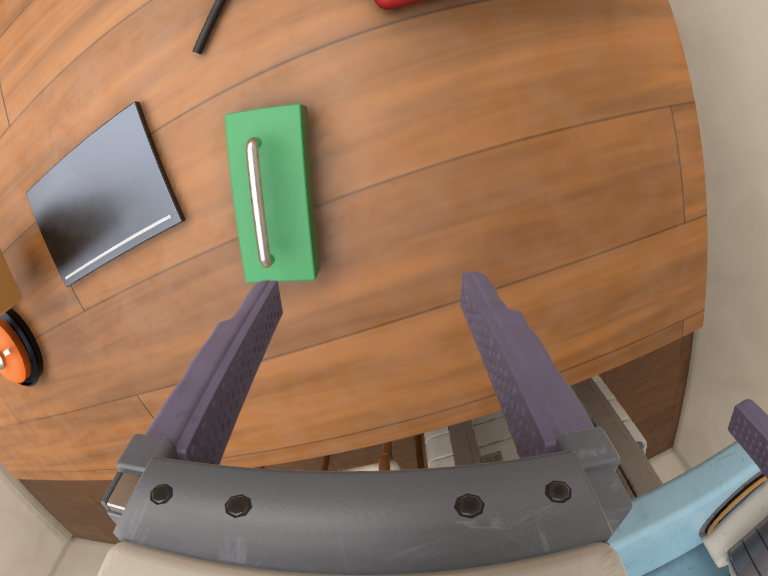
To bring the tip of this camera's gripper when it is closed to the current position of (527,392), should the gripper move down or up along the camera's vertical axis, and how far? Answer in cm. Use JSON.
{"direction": "down", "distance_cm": 2.5}

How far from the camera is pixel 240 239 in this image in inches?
13.06

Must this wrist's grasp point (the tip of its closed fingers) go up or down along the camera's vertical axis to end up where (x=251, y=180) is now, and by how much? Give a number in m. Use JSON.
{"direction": "up", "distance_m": 0.086}

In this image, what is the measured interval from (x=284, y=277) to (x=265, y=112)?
15.1cm

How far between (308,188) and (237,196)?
65 millimetres

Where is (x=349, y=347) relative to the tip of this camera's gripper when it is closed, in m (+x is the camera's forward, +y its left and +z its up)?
(0.244, 0.032, -0.063)

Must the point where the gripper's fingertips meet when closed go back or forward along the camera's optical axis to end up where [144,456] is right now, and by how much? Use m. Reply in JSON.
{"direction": "back", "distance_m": 0.101}

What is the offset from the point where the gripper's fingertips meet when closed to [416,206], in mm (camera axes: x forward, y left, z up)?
(183, -37, 79)

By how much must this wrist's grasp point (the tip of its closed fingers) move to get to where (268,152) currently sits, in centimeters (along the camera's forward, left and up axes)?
(13.3, 9.3, 11.8)

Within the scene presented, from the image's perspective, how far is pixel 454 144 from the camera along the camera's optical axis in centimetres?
32.8

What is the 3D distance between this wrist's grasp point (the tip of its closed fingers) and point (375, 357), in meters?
0.26

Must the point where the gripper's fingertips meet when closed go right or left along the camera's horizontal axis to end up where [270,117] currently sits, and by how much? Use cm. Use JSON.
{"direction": "left", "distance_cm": 9.0}

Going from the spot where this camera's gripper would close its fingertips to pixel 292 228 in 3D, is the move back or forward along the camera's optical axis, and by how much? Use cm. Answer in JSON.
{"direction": "forward", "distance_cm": 16.0}

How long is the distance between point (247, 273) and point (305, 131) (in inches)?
5.59

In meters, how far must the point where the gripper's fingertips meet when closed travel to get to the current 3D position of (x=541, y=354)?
0.09

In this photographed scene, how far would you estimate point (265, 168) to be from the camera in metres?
0.31

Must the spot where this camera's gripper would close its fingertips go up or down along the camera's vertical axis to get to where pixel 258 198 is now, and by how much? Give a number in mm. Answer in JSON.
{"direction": "up", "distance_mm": 72}

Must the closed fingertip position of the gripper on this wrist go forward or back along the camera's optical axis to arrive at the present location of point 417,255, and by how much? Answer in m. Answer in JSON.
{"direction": "forward", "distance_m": 0.202}

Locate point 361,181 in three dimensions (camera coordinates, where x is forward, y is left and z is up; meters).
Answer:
(0.342, 0.021, 0.098)

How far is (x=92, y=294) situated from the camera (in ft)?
1.27
